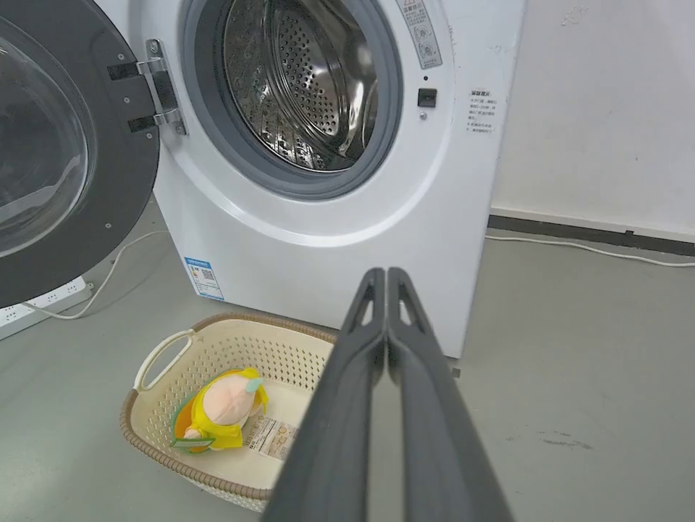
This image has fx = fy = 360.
> Note to self: check how much farther pixel 173,501 is from the camera than the door at pixel 3,159. [centimetres] Answer in JSON.
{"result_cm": 8.7}
> Measured from the camera, is pixel 512,329 farther than pixel 468,259? Answer in JSON.
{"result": true}
> Less than 61 cm between the lens and pixel 550,154? Answer in JSON.
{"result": false}
> Say how far the door at pixel 3,159 is from pixel 37,92. [centimetres] Answer in JSON.
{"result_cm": 9.3}
> What's the distance to pixel 575,113 from the camera position? [centimetres] Answer in JSON.
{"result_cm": 79.1}
> Ranking pixel 37,92 and pixel 146,21 by distance from the camera, which comes out farther? Answer in JSON.
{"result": "pixel 146,21"}
